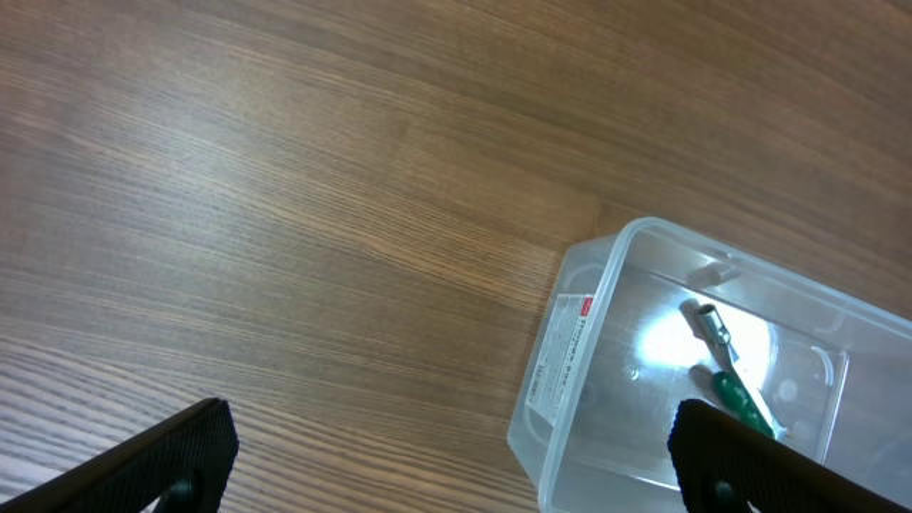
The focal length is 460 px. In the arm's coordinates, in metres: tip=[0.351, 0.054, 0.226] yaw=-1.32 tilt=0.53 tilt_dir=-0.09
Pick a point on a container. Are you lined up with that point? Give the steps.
Container: pixel (622, 361)
Going straight down, the gripper lands at: (390, 318)
Error right in the image ≈ 0.183 m
Error up in the image ≈ -0.036 m
Image right, in the arm's axes = (cos(yaw), sin(yaw)) = (cos(-1.32), sin(-1.32)) = (0.248, -0.969)
Image up, in the arm's axes = (-sin(yaw), cos(yaw)) = (0.969, 0.248)
Move = error right × image right + error up × image up = 0.183 × (0.248, -0.969) + (-0.036) × (0.969, 0.248) = (0.011, -0.186) m
New position = tip + move = (0.351, 0.054) + (0.011, -0.186) = (0.362, -0.132) m
Length of the move = √(0.011² + (-0.186)²) = 0.186 m
Lined up (within 0.02 m)? 0.186 ≥ 0.02, so no
